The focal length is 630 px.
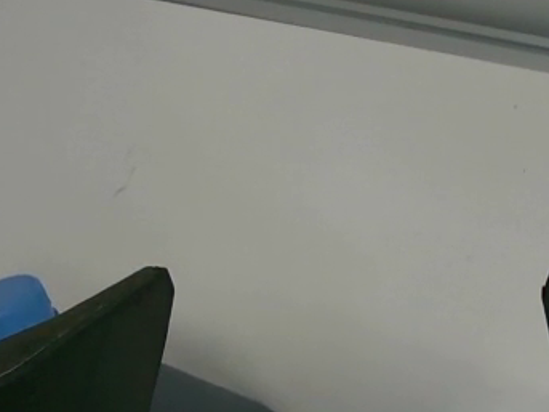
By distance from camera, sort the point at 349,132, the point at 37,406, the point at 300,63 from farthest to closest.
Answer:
the point at 300,63
the point at 349,132
the point at 37,406

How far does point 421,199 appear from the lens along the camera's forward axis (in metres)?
0.511

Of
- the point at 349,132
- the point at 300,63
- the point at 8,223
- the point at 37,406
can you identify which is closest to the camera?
the point at 37,406

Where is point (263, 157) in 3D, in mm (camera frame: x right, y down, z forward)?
(-9, -44, 586)

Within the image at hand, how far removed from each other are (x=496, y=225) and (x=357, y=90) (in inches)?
7.25

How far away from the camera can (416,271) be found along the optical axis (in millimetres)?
489

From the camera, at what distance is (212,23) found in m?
0.675

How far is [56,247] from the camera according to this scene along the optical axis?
633mm

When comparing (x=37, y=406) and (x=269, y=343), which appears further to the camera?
(x=269, y=343)

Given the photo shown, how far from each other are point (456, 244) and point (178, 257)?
0.808ft

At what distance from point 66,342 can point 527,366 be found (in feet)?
1.316

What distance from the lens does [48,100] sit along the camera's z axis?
2.358ft

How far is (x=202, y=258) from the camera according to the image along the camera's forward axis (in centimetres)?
56.9

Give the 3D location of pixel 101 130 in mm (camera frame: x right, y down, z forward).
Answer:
(-174, -77, 673)

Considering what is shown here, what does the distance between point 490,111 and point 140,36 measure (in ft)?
1.291

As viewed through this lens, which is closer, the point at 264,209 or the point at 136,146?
the point at 264,209

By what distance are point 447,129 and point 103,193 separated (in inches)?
13.20

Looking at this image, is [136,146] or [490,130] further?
[136,146]

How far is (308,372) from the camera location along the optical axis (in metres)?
0.493

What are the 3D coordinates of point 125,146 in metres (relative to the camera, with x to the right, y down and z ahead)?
(-0.146, -0.059, 0.652)

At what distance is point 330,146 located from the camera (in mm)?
564

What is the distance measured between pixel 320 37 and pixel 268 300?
0.262 meters

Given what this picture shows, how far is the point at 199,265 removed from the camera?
0.567m
